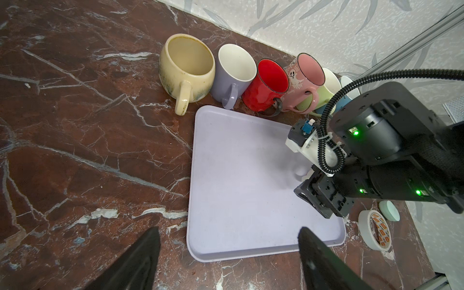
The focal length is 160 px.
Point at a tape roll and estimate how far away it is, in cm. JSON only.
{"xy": [377, 240], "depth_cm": 45.0}
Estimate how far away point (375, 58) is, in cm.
69.4
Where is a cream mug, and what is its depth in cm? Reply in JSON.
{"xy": [187, 64], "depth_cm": 33.4}
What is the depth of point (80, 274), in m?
0.203
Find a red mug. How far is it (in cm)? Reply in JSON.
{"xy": [269, 79], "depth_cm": 40.3}
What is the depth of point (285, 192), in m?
0.372
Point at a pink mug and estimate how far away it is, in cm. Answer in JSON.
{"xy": [305, 85], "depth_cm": 36.8}
